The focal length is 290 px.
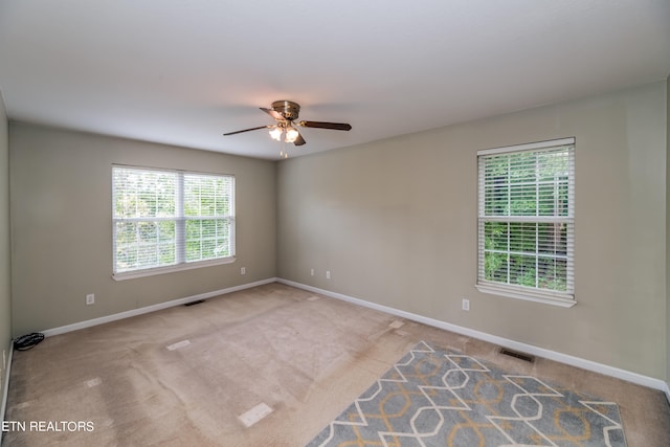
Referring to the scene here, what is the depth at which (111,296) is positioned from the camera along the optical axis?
152 inches

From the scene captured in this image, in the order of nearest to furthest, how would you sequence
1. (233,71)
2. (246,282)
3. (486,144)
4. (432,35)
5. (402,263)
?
(432,35) → (233,71) → (486,144) → (402,263) → (246,282)

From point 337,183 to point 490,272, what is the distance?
8.43ft

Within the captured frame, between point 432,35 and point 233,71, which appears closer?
point 432,35

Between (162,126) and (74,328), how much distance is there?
8.92ft

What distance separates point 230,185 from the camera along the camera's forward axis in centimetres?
518

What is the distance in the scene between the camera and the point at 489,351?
2986 millimetres

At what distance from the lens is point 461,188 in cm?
337

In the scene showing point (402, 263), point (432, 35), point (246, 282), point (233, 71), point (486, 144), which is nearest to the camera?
point (432, 35)

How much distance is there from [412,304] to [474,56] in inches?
115

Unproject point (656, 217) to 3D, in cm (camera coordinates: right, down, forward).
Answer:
(262, -5, 233)

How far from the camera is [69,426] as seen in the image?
1974 mm

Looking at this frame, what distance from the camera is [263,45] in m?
1.77

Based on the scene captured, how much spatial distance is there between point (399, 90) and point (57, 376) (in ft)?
12.8

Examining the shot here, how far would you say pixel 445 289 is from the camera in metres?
3.54

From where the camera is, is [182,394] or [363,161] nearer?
[182,394]

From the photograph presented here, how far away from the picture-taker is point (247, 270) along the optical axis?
5.41 metres

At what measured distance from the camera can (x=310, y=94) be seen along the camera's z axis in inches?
98.1

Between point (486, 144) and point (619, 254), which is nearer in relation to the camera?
point (619, 254)

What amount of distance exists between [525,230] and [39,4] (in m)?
3.95

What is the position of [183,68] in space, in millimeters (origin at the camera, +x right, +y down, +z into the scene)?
(-1074, -1100, 2039)

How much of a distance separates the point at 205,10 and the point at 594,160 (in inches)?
127

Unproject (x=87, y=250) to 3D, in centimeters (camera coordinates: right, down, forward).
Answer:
(-317, 35, 367)
